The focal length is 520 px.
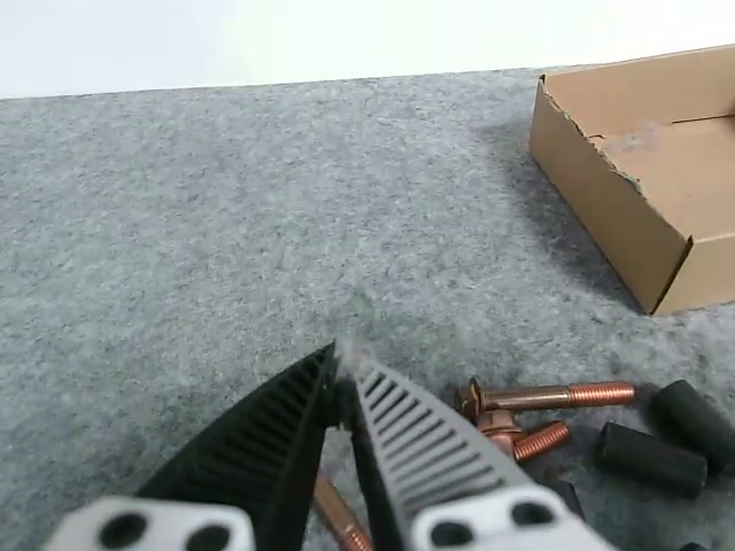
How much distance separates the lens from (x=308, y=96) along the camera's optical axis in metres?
0.438

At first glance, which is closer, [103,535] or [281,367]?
[103,535]

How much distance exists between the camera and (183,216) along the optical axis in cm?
33.4

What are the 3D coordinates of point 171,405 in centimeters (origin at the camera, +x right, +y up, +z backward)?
(-8.9, -6.0, -23.6)

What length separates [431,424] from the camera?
10.1 cm

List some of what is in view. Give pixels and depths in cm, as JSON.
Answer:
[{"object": "grey tabletop", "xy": [230, 230], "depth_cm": 32.2}, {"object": "single copper bolt", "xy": [340, 519], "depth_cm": 19.2}]

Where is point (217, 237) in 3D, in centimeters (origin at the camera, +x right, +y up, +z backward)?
(-9.2, 2.2, -31.7)

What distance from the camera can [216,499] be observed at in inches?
3.19

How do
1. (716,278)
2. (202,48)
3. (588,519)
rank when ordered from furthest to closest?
(202,48), (716,278), (588,519)

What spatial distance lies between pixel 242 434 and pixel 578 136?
25.6cm

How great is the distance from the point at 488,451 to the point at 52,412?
222 millimetres

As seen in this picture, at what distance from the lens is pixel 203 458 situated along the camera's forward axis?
91 millimetres

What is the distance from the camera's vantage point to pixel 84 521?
7.1 centimetres

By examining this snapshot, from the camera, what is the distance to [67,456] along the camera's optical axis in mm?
222

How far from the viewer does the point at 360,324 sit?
262mm

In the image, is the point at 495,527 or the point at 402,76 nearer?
the point at 495,527

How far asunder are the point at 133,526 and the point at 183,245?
0.853 feet

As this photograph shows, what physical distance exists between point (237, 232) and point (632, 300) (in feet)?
0.735
